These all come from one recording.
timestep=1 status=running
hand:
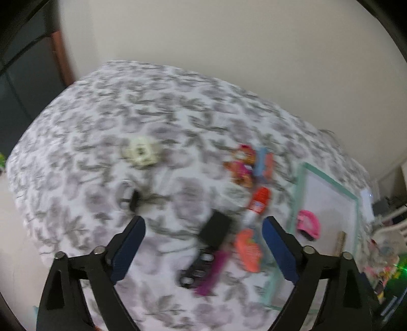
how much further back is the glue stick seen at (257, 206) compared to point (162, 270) Roughly 0.045 m
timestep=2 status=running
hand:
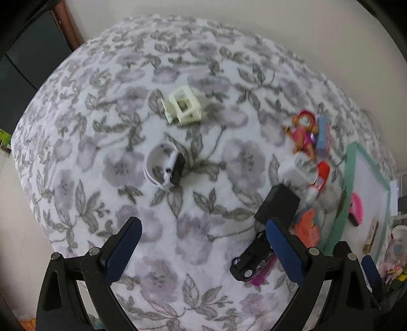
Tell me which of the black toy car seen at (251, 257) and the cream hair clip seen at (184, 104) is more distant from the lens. The cream hair clip
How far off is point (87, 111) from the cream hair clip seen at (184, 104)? Roughly 0.190 m
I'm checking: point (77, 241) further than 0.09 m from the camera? Yes
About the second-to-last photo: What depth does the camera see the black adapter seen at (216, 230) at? Roughly 0.212 m
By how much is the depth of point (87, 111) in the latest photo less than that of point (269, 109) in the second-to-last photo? 0.180 m
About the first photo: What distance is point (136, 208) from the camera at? Roughly 0.238 m
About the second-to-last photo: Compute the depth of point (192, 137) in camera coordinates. Roughly 0.319 m
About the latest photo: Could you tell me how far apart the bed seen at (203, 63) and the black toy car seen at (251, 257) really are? Roughly 0.327 m
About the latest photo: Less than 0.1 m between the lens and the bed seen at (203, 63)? No
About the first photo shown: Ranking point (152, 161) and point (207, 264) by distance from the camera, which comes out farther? Point (152, 161)
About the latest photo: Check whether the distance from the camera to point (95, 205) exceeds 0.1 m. Yes
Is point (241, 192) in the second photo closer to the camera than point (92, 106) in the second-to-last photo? Yes
